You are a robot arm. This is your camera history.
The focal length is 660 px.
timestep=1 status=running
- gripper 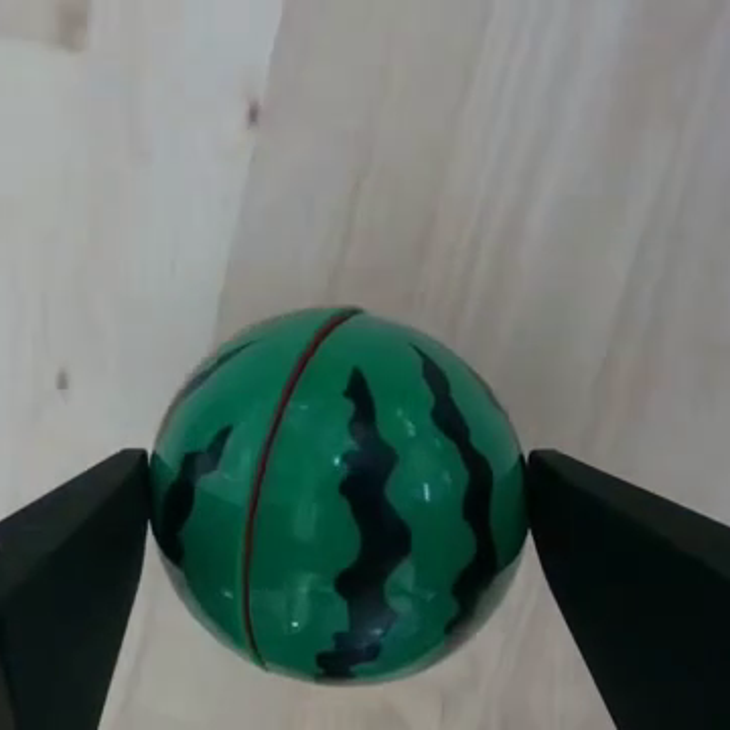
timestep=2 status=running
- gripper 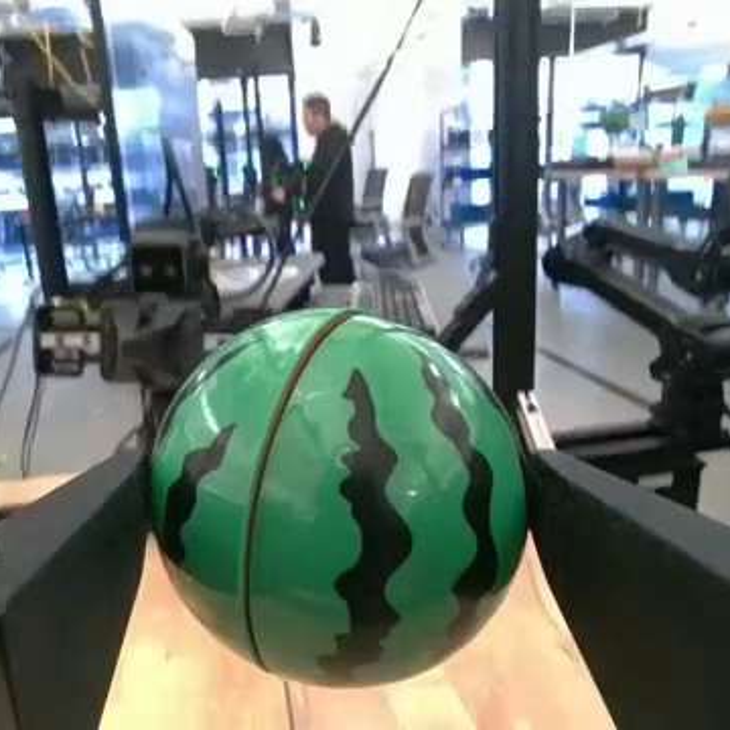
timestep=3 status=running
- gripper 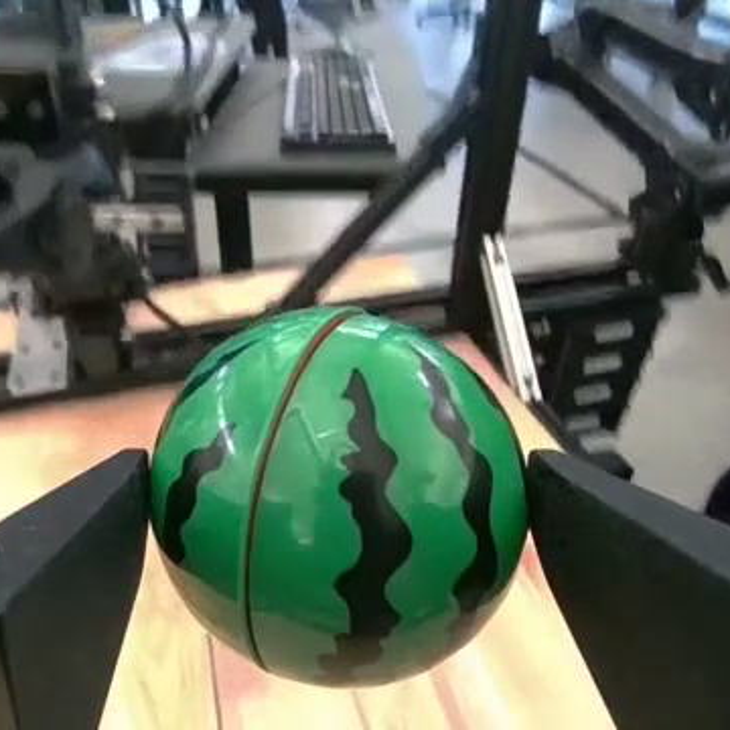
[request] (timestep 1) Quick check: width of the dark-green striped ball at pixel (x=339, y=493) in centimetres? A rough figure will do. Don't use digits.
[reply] six centimetres
